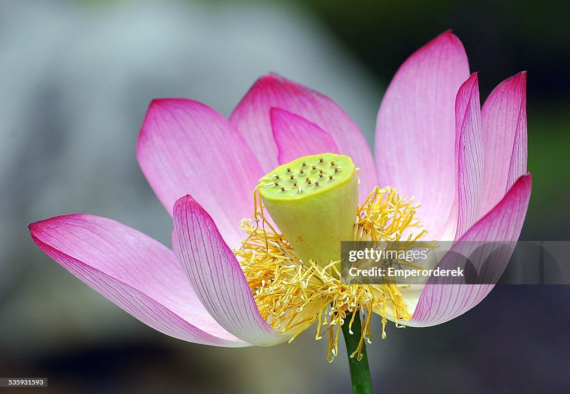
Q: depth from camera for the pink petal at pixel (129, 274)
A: Approximately 0.320 m.
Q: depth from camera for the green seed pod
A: Approximately 0.309 m.
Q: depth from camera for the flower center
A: Approximately 0.319 m.
